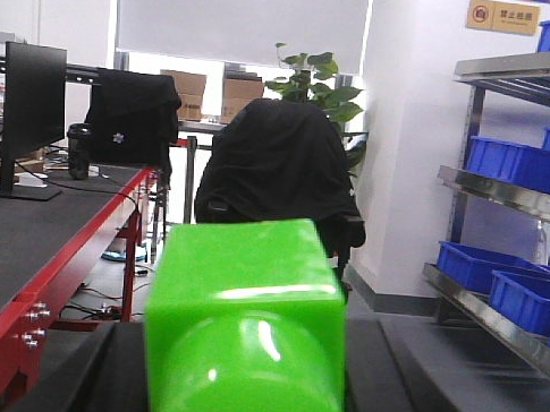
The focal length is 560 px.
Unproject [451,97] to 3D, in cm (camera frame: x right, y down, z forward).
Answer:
(88.1, -54.4, 290.9)

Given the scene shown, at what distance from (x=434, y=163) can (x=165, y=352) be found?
3.003 m

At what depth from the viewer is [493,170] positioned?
8.040ft

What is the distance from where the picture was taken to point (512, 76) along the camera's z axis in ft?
7.659

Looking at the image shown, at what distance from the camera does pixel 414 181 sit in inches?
117.04

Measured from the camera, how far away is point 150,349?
8.8 cm

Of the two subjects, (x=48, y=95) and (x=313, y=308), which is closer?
(x=313, y=308)

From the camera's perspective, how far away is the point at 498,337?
2.325m

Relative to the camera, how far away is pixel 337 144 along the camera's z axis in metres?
2.409

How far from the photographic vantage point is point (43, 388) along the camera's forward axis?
0.294 ft

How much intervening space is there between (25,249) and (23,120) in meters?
0.548

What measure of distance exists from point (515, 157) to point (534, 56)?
0.401 meters

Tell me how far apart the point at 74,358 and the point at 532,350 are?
7.516 feet

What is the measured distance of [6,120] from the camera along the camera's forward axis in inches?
56.95

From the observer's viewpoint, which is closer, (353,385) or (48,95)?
(353,385)

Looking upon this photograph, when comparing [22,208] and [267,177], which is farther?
[267,177]

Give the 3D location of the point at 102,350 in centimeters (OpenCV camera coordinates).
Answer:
(-3.2, 2.7, 10.3)
